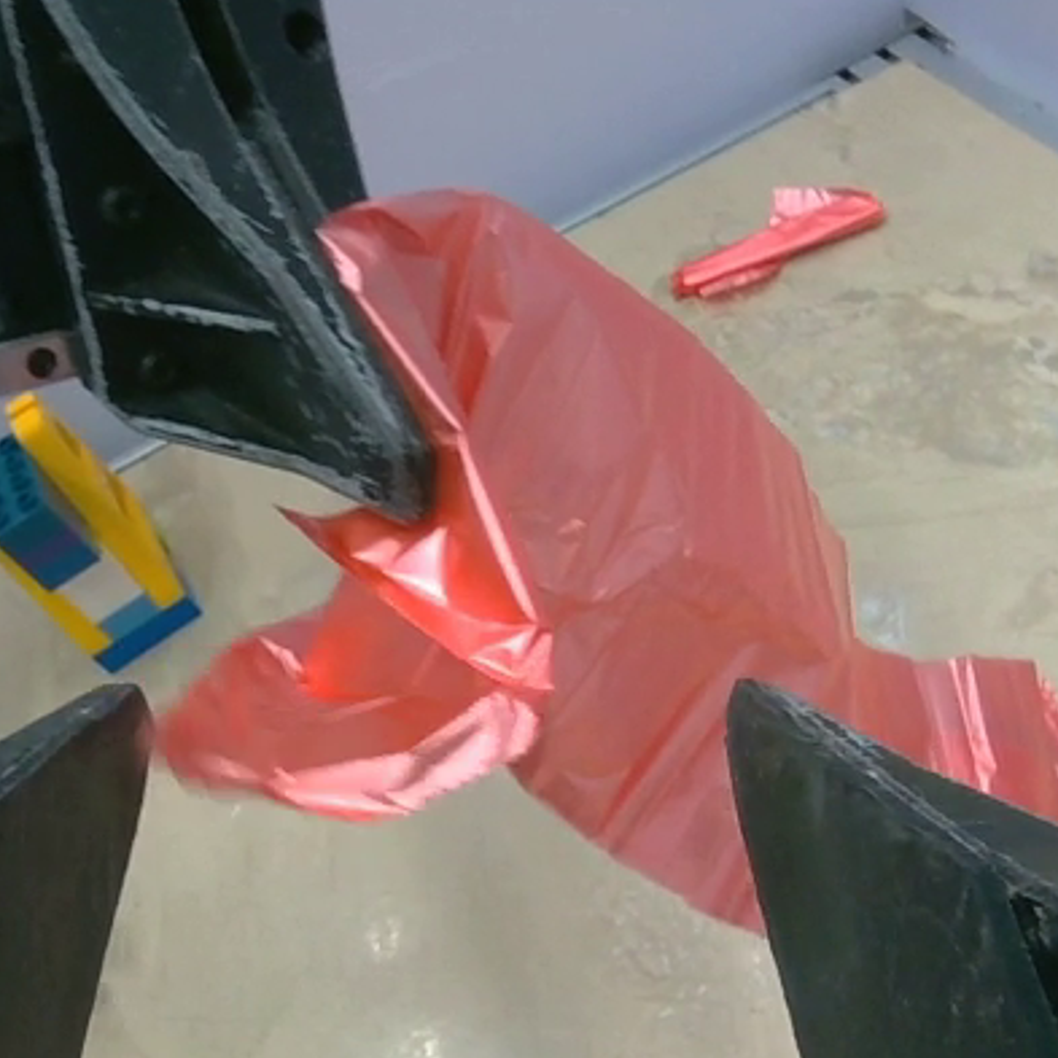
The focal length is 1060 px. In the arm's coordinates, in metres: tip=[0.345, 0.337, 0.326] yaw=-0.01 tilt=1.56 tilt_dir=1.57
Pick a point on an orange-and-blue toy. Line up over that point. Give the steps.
Orange-and-blue toy: at (39, 502)
Where the gripper would land: (436, 706)
Gap right in the picture ~ -0.266 m
Gap up in the picture ~ 0.268 m
Picture right, in the arm's axes = (cos(yaw), sin(yaw)) = (cos(-0.01), sin(-0.01)) = (1.000, -0.010)
Picture up, in the arm's axes = (-sin(yaw), cos(yaw)) = (0.010, 1.000)
Move = gap right * picture right + gap up * picture up = -0.266 * (1.000, -0.010) + 0.268 * (0.010, 1.000) = (-0.263, 0.271) m
New position = tip + move = (0.345, 0.337) + (-0.263, 0.271) = (0.082, 0.608) m
Distance to move = sqrt((-0.263)**2 + 0.271**2) = 0.378 m
Lined up already (within 0.02 m)? 0.378 >= 0.02, so no
